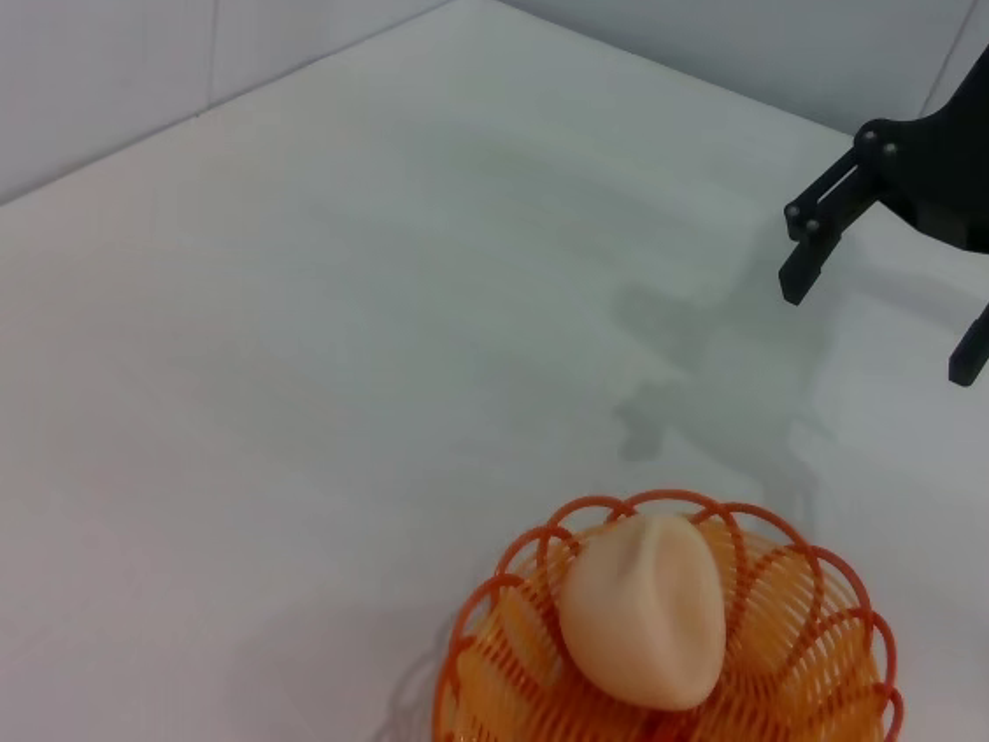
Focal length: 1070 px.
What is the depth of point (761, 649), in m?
0.357
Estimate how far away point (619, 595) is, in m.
0.331
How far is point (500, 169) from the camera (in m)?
0.672
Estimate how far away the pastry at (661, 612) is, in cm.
34.0
